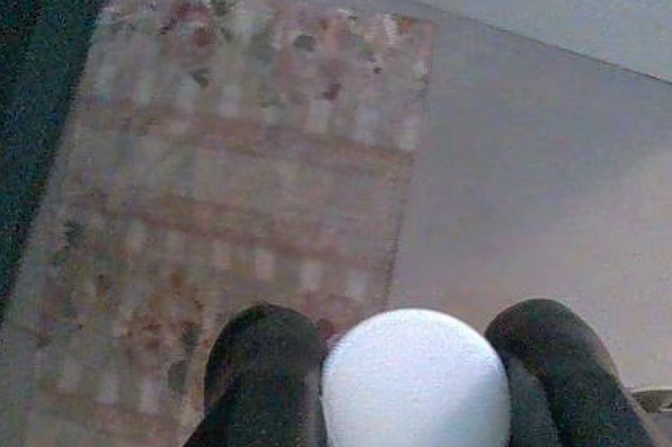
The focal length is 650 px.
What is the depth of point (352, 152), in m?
0.690
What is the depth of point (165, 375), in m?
0.741
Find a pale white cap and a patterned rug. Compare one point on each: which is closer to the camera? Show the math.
Pale white cap: pixel (415, 386), depth ≈ 8.6 cm
Patterned rug: pixel (241, 140), depth ≈ 70.7 cm
Comparison: 8.6 < 70.7
Closer: pale white cap
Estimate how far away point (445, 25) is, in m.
0.667
